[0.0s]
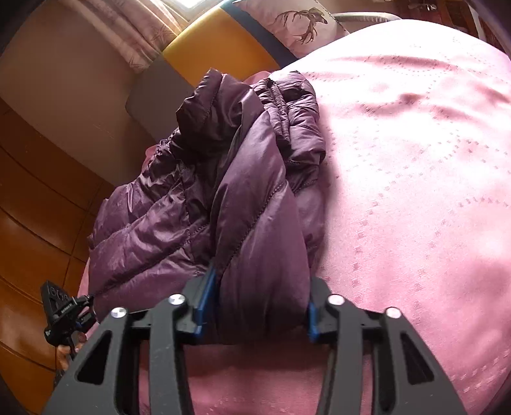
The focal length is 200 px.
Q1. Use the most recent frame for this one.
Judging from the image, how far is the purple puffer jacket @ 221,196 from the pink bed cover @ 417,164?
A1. 14 centimetres.

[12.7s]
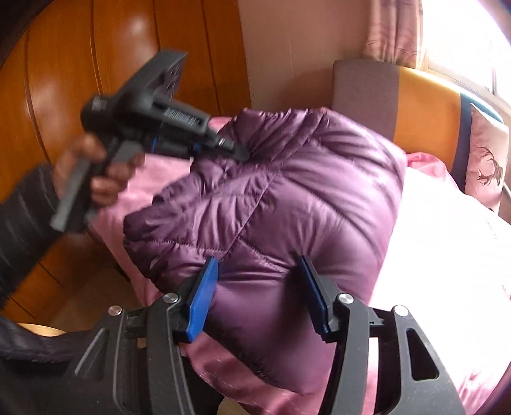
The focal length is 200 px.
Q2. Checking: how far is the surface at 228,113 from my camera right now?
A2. 145 centimetres.

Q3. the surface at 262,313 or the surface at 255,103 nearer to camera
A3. The surface at 262,313.

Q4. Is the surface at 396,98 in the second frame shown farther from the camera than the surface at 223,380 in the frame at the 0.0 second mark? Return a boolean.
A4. True

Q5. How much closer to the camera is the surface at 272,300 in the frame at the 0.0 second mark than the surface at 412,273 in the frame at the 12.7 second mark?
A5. 12 centimetres.

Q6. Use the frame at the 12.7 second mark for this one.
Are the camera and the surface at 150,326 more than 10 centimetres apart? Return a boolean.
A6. False

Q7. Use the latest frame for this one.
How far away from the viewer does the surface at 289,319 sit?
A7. 10 centimetres.

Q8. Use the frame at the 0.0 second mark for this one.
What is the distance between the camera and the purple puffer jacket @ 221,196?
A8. 10 centimetres.

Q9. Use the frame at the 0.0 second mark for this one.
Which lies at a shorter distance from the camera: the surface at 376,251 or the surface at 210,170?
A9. The surface at 376,251.

